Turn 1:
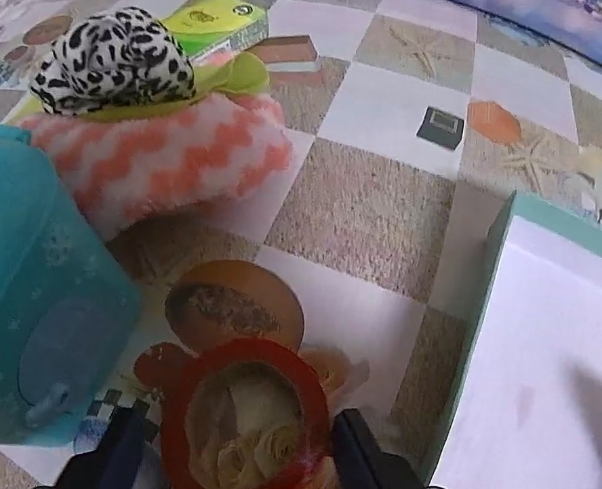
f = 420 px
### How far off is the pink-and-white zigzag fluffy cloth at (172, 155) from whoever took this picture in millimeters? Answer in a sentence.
The pink-and-white zigzag fluffy cloth at (172, 155) has a depth from the camera of 120 millimeters.

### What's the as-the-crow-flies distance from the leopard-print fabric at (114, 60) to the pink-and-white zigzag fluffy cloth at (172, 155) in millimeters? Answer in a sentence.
The segment joining the leopard-print fabric at (114, 60) and the pink-and-white zigzag fluffy cloth at (172, 155) has a length of 44 millimeters.

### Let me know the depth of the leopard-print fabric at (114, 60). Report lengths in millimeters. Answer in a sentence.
The distance from the camera to the leopard-print fabric at (114, 60) is 123 millimeters.

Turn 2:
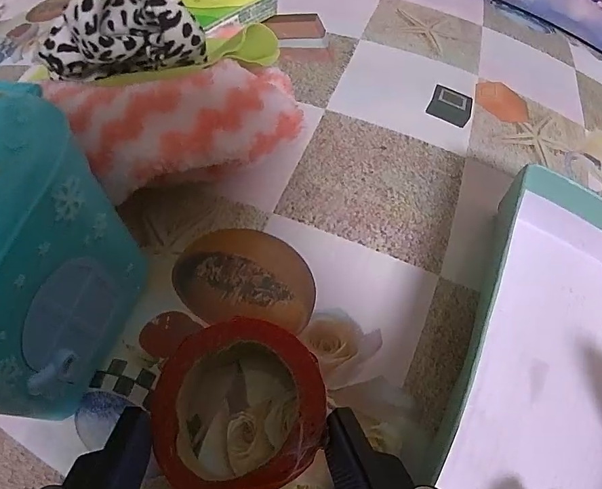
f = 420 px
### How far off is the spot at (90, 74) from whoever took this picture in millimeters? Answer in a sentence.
The spot at (90, 74) has a depth from the camera of 131 millimeters.

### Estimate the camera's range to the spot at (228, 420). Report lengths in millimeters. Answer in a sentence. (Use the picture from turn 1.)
The spot at (228, 420) is at a depth of 129 millimeters.

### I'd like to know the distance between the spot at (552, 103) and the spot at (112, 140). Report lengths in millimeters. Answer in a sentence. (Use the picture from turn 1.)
Measured point to point, the spot at (552, 103) and the spot at (112, 140) are 231 millimeters apart.

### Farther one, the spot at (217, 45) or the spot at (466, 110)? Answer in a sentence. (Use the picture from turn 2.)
Out of the spot at (217, 45) and the spot at (466, 110), the one further from the camera is the spot at (466, 110).

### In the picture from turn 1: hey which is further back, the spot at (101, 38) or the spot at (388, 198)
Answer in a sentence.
Between the spot at (101, 38) and the spot at (388, 198), the more distant from the lens is the spot at (388, 198).

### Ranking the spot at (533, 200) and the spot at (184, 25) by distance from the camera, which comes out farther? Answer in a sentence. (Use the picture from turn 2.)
Given the spot at (533, 200) and the spot at (184, 25), the farther one from the lens is the spot at (533, 200).

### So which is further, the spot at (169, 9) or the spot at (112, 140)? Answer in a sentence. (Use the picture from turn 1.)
Between the spot at (169, 9) and the spot at (112, 140), the object deeper in the scene is the spot at (169, 9).

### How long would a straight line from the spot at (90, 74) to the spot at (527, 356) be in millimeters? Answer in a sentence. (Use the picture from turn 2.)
The spot at (90, 74) and the spot at (527, 356) sit about 187 millimeters from each other.

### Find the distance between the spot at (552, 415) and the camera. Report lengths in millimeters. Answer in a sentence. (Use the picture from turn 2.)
The camera depth at the spot at (552, 415) is 120 millimeters.

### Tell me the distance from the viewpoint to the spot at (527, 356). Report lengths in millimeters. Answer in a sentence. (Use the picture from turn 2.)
The range from the camera to the spot at (527, 356) is 130 millimeters.

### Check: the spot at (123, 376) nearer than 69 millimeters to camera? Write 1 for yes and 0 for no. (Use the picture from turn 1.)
0

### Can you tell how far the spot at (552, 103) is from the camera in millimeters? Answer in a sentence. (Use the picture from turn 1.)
From where the picture was taken, the spot at (552, 103) is about 205 millimeters away.

